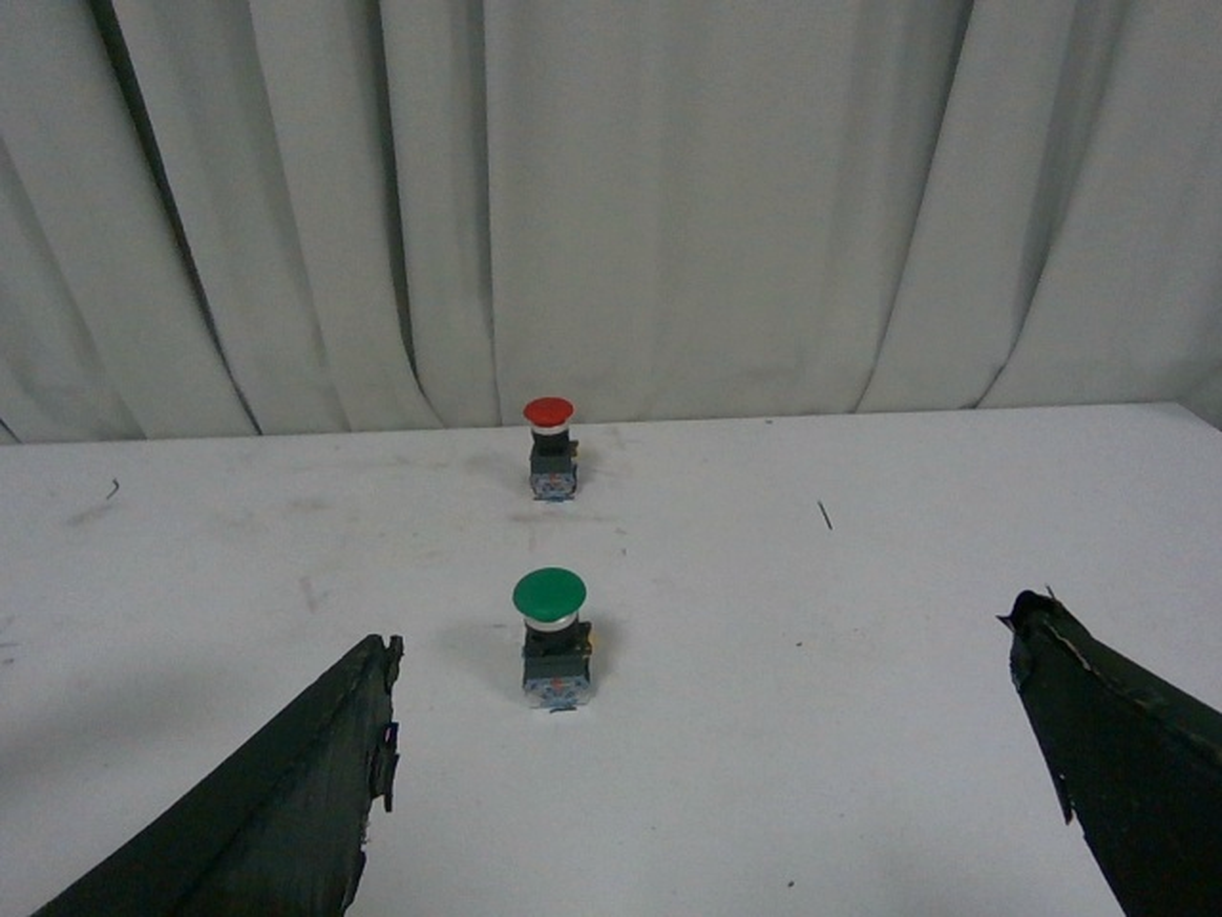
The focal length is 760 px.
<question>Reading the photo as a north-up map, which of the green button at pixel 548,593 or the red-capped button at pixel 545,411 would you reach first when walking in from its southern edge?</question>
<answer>the green button</answer>
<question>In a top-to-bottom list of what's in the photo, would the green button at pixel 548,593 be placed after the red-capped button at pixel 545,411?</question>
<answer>yes</answer>
